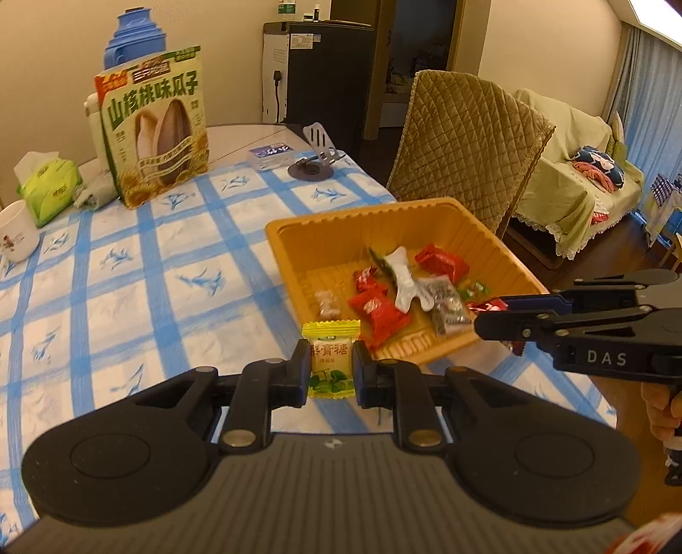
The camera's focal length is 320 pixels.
1. Depth reading at the point at x=564, y=229? Tell me briefly.
Somewhere near 146.5 cm.
2. Is distance camera to the point at x=304, y=501 smaller than 2 cm? True or false?
False
3. depth from camera for the point at x=502, y=73
Tell me briefly.
Somewhere near 150.4 cm.
4. What's the depth of the point at x=465, y=511 in this frame? Answer in a sentence.
I'd say 3.8 cm.
5. What's the z-distance of the point at x=182, y=290 from the camera? Answer in a sentence.
The camera is 35.2 cm from the point at x=182, y=290.
